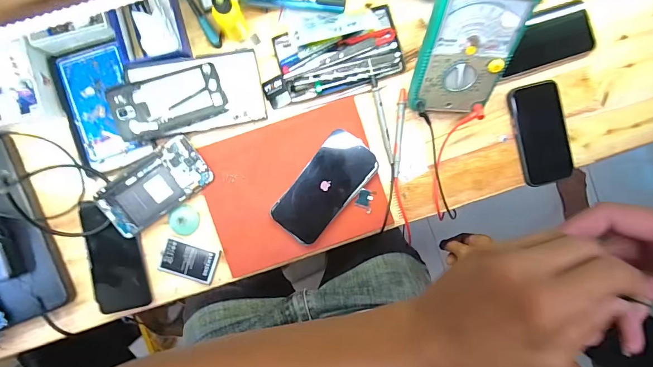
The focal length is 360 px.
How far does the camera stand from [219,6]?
1.442 ft

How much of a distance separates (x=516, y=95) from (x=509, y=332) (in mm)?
454

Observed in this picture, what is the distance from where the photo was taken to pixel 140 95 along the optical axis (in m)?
0.49

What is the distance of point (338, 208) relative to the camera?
520 mm

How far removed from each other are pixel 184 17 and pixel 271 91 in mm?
166

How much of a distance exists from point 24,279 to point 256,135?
375 mm

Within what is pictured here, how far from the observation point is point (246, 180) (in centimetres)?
52.3

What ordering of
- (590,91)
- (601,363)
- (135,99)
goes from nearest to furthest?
(135,99) < (590,91) < (601,363)

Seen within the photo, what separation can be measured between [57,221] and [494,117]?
2.172 feet

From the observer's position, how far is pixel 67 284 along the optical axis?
51.9cm

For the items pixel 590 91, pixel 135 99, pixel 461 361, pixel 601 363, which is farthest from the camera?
pixel 601 363

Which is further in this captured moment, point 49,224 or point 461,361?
point 49,224

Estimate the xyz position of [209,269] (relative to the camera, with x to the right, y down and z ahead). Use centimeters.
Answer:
(-17.1, 12.5, 52.8)

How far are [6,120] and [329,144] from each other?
46.2 cm

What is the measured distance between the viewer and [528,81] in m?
0.54

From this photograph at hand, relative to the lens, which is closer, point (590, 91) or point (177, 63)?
point (177, 63)

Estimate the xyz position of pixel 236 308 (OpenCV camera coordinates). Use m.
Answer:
(-0.140, 0.194, 0.564)

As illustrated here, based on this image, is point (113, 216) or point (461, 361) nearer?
point (461, 361)

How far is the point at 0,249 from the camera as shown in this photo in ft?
1.60

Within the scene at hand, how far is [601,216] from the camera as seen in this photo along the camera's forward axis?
0.801 ft

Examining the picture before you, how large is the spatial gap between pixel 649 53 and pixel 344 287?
59.1 cm

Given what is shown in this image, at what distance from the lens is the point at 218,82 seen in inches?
20.08

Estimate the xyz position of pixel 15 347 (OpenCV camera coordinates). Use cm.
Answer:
(-43.8, 23.1, 51.2)
